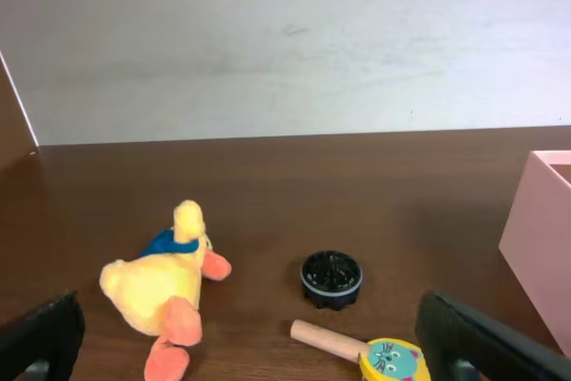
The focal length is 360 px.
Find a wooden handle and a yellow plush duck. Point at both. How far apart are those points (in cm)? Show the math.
Wooden handle: pixel (334, 343), depth ≈ 25.8 cm
Yellow plush duck: pixel (150, 286), depth ≈ 26.6 cm
Difference in the image plane ≈ 14.3 cm
Depth difference = 26.6 - 25.8 = 0.8 cm
Distance = sqrt(difference in the image plane^2 + depth difference^2) = sqrt(14.3^2 + 0.8^2) = 14.3 cm
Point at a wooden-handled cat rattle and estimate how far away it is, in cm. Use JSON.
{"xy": [388, 358], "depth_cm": 23.8}
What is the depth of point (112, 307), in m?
0.328
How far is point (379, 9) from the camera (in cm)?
50.8
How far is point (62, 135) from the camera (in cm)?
69.6
